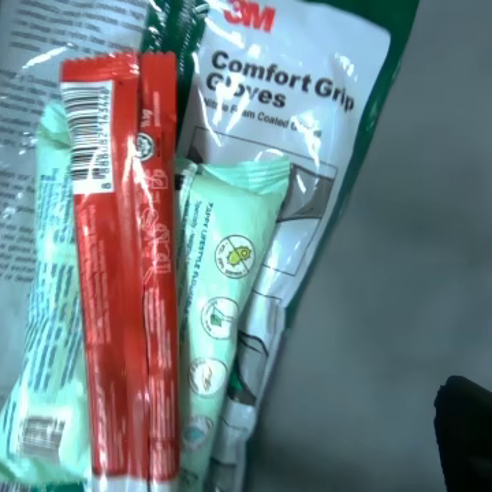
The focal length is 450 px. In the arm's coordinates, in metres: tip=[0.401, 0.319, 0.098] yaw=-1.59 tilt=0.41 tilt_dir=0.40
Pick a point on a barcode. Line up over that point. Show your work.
Barcode: pixel (88, 96)
Going straight down, the gripper lands at: (224, 349)
Gap right in the image ≈ -0.038 m
Gap up in the image ≈ 0.072 m
Image right, in the arm's axes = (cos(yaw), sin(yaw)) = (cos(-1.59), sin(-1.59)) = (-0.019, -1.000)
Image up, in the arm's axes = (-sin(yaw), cos(yaw)) = (1.000, -0.019)
Move = gap right × image right + gap up × image up = -0.038 × (-0.019, -1.000) + 0.072 × (1.000, -0.019) = (0.073, 0.037) m
New position = tip + move = (0.401, 0.319) + (0.073, 0.037) = (0.474, 0.356) m
Length of the move = √(0.073² + 0.037²) = 0.082 m
Already lined up (within 0.02 m)? 0.082 ≥ 0.02, so no
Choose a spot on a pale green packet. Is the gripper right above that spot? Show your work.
Pale green packet: pixel (230, 197)
Going straight down, the gripper lands at: (224, 349)
Gap right in the image ≈ 0.000 m
Gap up in the image ≈ 0.045 m
Image right, in the arm's axes = (cos(yaw), sin(yaw)) = (cos(-1.59), sin(-1.59)) = (-0.019, -1.000)
Image up, in the arm's axes = (-sin(yaw), cos(yaw)) = (1.000, -0.019)
Move = gap right × image right + gap up × image up = 0.000 × (-0.019, -1.000) + 0.045 × (1.000, -0.019) = (0.045, -0.001) m
New position = tip + move = (0.401, 0.319) + (0.045, -0.001) = (0.446, 0.318) m
Length of the move = √(0.045² + (-0.001)²) = 0.045 m
Lined up (within 0.02 m)? 0.045 ≥ 0.02, so no
